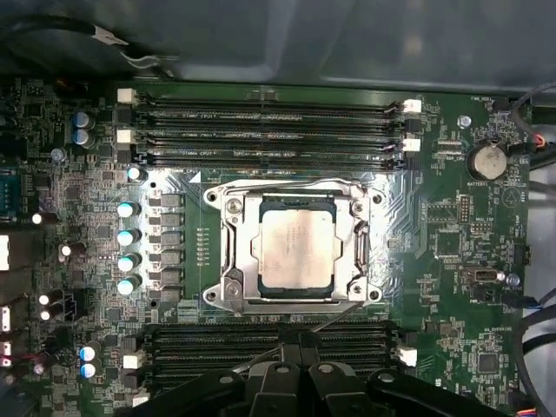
* **depth order pixel (167,36) vs the green motherboard near (434,261) - farther:** green motherboard near (434,261)
* **depth order the metal-framed socket near (228,261) vs pixel (524,337) - farther:** pixel (524,337)
* **depth reading for the cpu near (295,251) (metres):** 0.190
* **pixel (226,259) depth from viewpoint (metres):** 0.192
